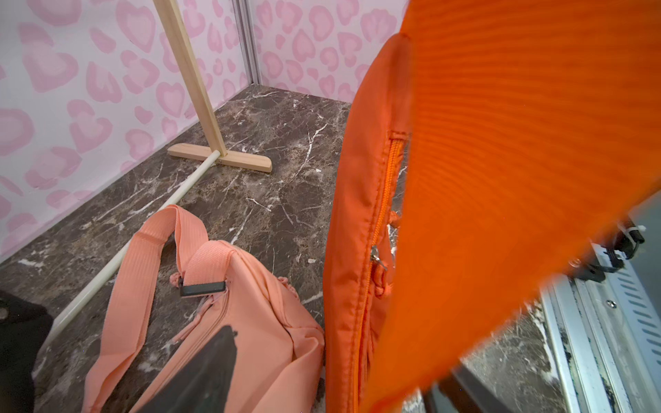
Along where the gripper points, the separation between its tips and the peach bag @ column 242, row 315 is 0.11m.
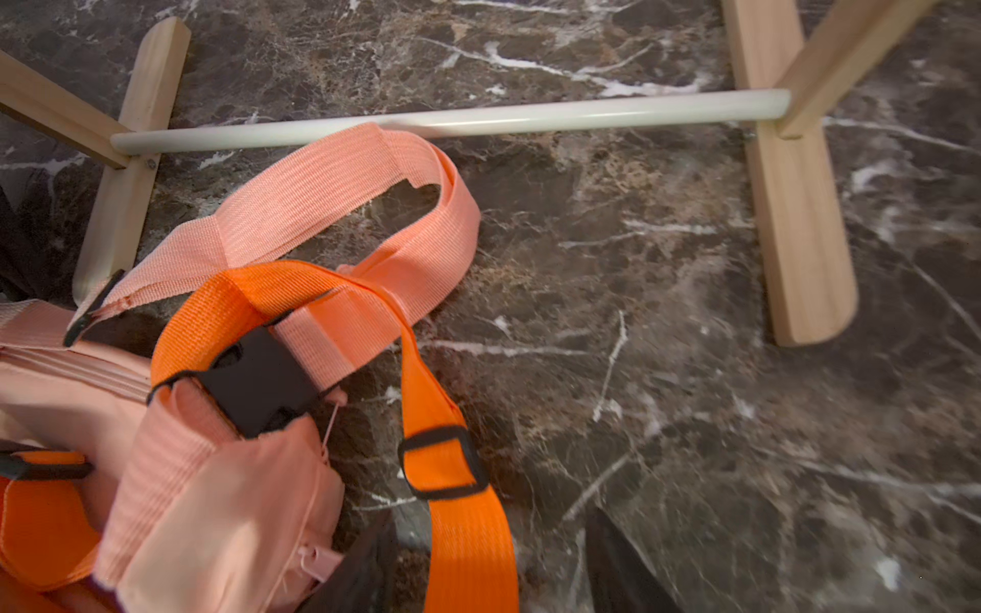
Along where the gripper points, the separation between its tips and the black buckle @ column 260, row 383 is 0.06m.
